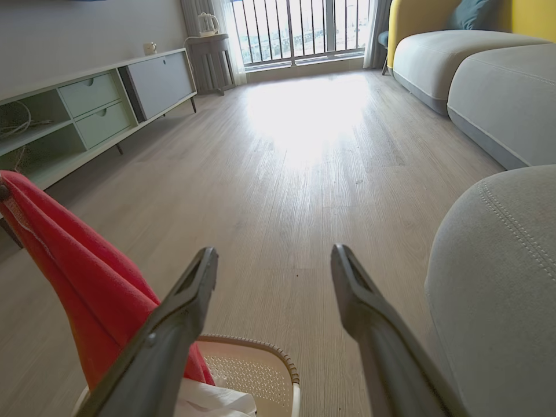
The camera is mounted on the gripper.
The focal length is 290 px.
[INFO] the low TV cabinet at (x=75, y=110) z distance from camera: 130.1cm
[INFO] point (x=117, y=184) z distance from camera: 145.0cm
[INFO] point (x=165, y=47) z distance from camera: 260.9cm
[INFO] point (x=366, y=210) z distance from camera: 96.2cm
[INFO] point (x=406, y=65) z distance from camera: 196.7cm
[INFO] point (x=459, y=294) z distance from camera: 38.2cm
